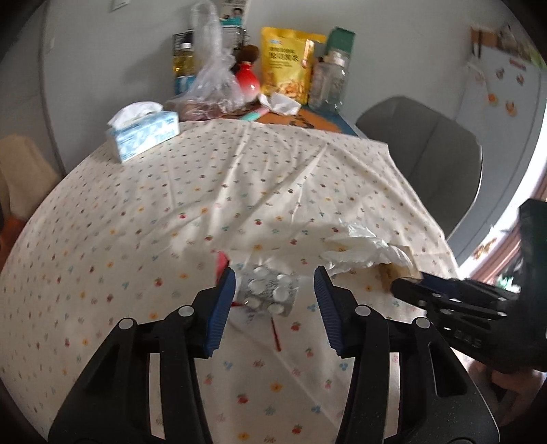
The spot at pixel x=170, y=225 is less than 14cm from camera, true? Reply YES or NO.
NO
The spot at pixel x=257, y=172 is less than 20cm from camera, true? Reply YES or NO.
NO
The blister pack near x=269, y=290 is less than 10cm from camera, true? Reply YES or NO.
NO
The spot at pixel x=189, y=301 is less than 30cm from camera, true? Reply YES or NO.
YES
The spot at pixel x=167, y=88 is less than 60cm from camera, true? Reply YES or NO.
NO
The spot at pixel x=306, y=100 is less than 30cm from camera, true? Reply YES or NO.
NO
